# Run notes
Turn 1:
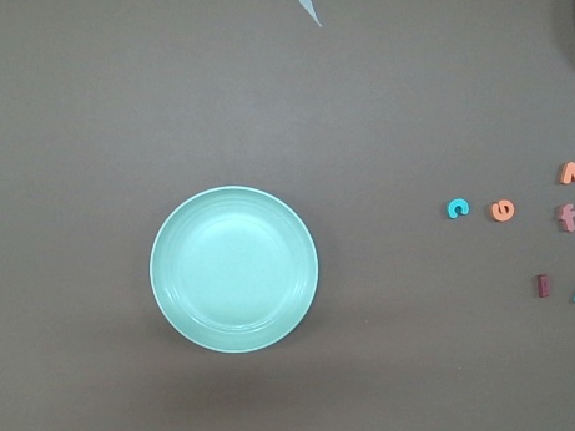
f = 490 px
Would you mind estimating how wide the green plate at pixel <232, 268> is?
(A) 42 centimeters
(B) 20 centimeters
(B)
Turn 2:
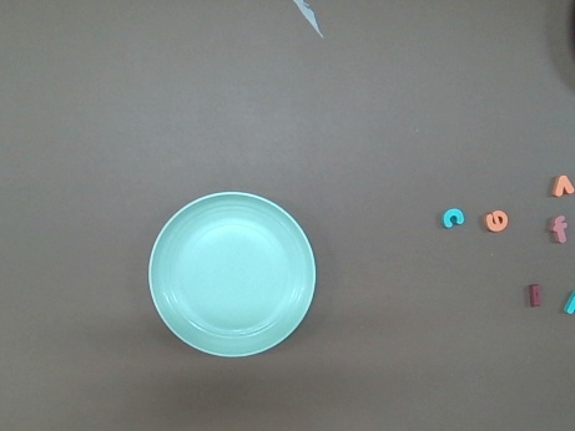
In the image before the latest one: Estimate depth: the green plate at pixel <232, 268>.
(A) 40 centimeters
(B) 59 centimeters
(B)
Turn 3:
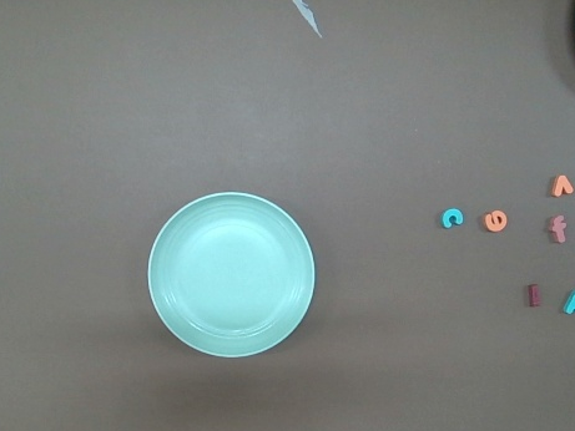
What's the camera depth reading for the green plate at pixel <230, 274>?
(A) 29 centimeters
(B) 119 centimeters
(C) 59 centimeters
(C)
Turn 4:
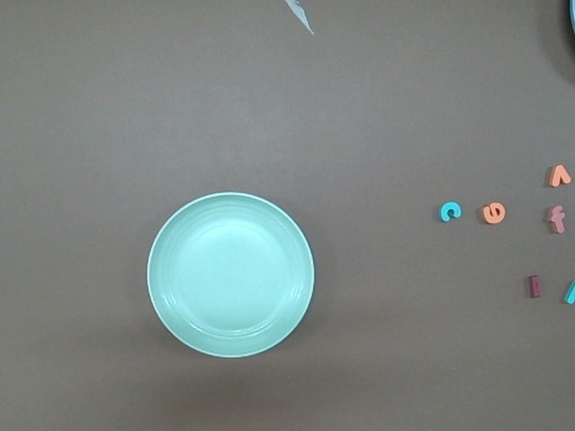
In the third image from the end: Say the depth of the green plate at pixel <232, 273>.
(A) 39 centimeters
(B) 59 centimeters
(B)
